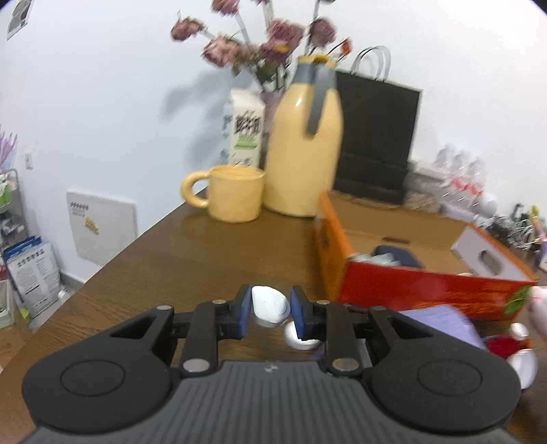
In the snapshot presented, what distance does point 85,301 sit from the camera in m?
0.200

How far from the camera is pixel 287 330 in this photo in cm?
21.0

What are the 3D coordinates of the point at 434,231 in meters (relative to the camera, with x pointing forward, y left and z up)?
(0.423, -0.315, -0.005)

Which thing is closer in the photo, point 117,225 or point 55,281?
point 117,225

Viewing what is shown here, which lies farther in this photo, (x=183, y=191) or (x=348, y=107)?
(x=348, y=107)

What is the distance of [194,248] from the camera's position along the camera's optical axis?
32.9 centimetres

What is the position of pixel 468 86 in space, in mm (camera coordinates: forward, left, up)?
(509, -596, 431)

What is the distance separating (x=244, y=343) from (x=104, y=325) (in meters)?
0.130

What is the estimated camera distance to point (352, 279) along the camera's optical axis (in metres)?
0.214

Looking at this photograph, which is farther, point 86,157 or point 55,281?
point 55,281

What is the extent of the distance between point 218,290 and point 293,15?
2.369 feet

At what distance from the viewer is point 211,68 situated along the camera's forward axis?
2.032 ft

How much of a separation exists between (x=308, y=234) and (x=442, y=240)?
0.929 ft

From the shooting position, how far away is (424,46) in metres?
0.494

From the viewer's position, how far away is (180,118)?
69.0 cm

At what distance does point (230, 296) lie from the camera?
0.255 meters

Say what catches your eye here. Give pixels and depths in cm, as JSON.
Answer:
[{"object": "yellow mug", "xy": [236, 192], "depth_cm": 40.0}]
